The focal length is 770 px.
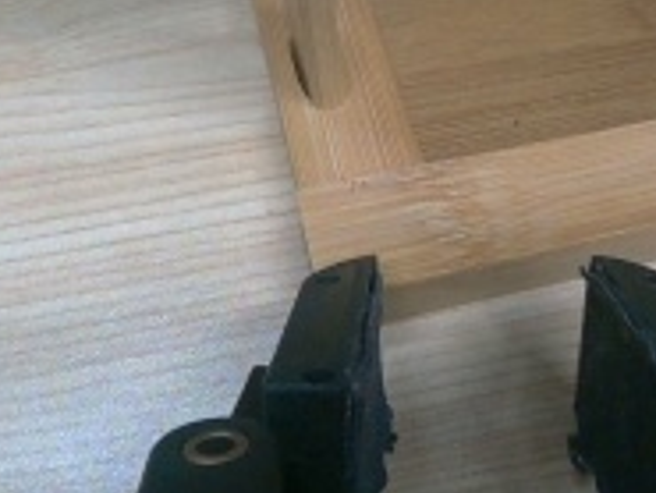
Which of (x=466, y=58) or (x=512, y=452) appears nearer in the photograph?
(x=512, y=452)

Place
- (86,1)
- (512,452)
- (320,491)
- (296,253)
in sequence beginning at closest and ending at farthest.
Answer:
(320,491), (512,452), (296,253), (86,1)

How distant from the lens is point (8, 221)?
134 millimetres

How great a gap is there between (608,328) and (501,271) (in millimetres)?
32

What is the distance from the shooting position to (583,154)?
11.9 centimetres

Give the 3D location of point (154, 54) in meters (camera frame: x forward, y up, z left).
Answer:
(0.153, 0.036, 0.032)

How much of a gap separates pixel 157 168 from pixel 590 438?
85 millimetres

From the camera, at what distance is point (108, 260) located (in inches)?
5.01

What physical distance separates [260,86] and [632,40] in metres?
0.07

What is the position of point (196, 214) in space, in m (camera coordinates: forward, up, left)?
(0.131, 0.005, 0.021)

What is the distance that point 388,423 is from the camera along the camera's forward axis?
10.4 centimetres

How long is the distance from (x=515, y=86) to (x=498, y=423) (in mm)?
62

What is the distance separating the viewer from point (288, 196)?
0.430 feet

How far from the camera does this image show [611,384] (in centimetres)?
7.9

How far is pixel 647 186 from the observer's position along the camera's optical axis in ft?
0.38

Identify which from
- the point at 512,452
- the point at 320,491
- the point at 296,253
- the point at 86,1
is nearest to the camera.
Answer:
the point at 320,491

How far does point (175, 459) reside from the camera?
68mm

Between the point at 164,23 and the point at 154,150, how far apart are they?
32 millimetres

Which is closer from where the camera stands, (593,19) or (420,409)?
(420,409)

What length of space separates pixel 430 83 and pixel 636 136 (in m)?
0.04

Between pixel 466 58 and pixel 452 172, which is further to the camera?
pixel 466 58

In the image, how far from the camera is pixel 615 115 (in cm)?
13.1

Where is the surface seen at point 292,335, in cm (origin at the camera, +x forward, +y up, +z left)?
(7.7, -0.9, 0.3)
